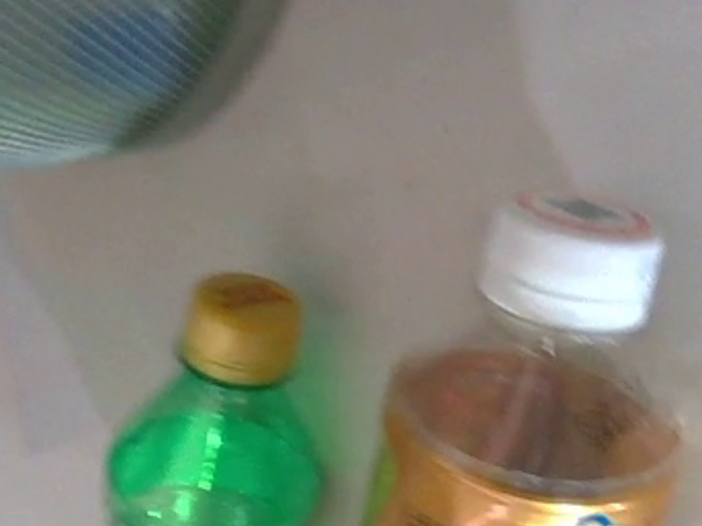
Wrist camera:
> Which item is bigger in physical size, the yellow-capped green bottle or the ribbed white cap at pixel column 569, row 260?
The yellow-capped green bottle
> Does moving the ribbed white cap at pixel column 569, row 260 to where the yellow-capped green bottle is mean moving it farther from the camera or closer to the camera?
Farther
> If the robot picked up the ribbed white cap at pixel column 569, row 260, which horizontal direction would it need to carry it to reach the yellow-capped green bottle?
Left
> Which way in the image, up or down, should the robot move the yellow-capped green bottle to put it at the ribbed white cap at pixel column 569, row 260?
Up
